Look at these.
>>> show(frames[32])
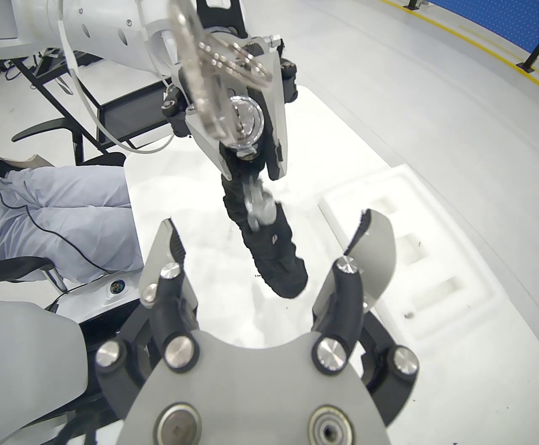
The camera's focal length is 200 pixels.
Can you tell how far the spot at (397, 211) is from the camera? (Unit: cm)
39.0 cm

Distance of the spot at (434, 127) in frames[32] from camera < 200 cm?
Yes

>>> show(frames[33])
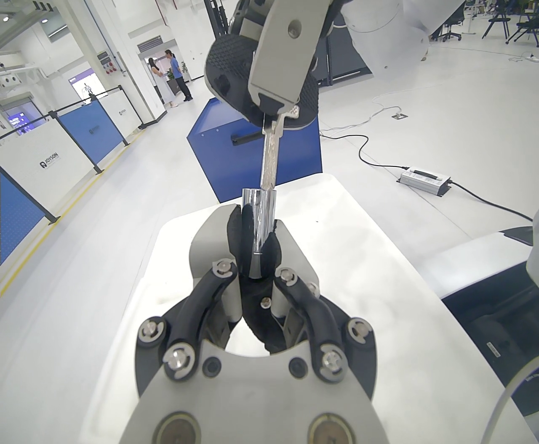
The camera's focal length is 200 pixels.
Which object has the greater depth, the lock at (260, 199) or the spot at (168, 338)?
The lock at (260, 199)

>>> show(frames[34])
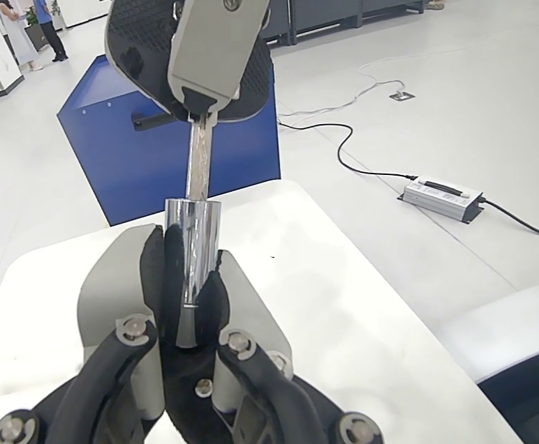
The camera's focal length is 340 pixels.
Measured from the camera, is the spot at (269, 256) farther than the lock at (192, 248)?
Yes

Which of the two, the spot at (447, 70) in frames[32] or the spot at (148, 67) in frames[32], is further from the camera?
The spot at (447, 70) in frames[32]

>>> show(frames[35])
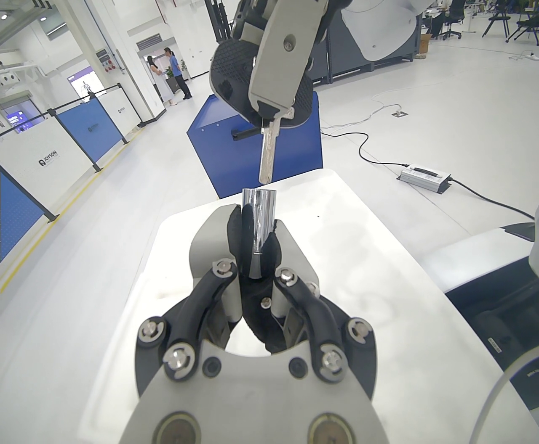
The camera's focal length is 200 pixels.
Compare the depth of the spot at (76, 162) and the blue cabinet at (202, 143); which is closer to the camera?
The blue cabinet at (202, 143)

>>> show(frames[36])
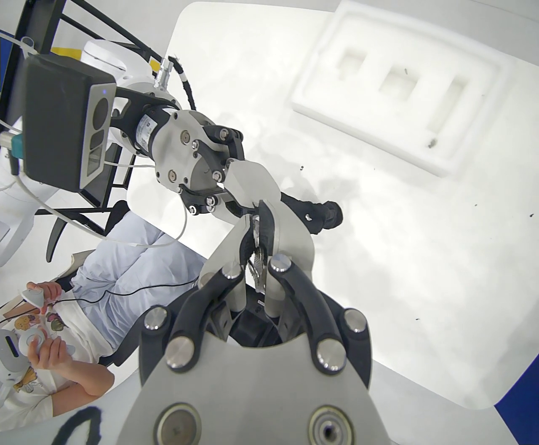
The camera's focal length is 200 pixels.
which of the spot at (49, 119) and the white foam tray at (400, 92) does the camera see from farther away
The white foam tray at (400, 92)

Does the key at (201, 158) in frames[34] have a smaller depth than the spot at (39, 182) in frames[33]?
Yes

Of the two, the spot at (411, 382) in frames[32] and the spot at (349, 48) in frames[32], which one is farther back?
The spot at (349, 48) in frames[32]

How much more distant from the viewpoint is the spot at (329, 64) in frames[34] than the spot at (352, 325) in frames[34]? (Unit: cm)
306.1 cm

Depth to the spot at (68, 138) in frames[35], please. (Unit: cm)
321.5 cm

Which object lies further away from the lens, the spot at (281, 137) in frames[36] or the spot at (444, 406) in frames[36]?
The spot at (444, 406) in frames[36]

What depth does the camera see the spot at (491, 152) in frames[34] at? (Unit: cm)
193.9 cm

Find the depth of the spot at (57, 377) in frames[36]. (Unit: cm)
50.5 cm

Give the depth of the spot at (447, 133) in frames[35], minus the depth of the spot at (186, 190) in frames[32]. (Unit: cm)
116.4 cm

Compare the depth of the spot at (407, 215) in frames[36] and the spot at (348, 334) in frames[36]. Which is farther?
The spot at (407, 215) in frames[36]

